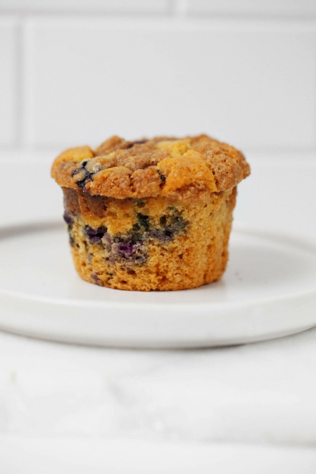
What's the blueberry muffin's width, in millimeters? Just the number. 69
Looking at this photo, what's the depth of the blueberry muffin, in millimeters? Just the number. 375
